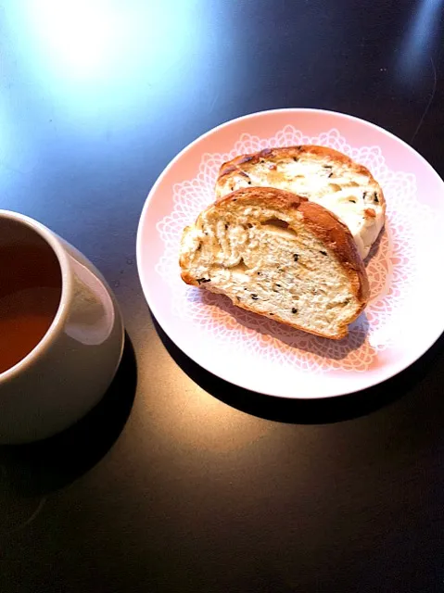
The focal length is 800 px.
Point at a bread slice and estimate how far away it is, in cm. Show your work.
Position in the image: (278, 259)
Edge pixels: (189, 226), (367, 296)
Size in pixels = √((367 − 189)² + (296 − 226)²) = 191 px
Real size ≈ 10.0 cm
Depth = focal length × real size ÷ size in pixels = 800 × 10.0 ÷ 191 = 41.9 cm
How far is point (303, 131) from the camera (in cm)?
47.1
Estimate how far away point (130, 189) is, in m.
0.490
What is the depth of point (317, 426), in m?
0.405
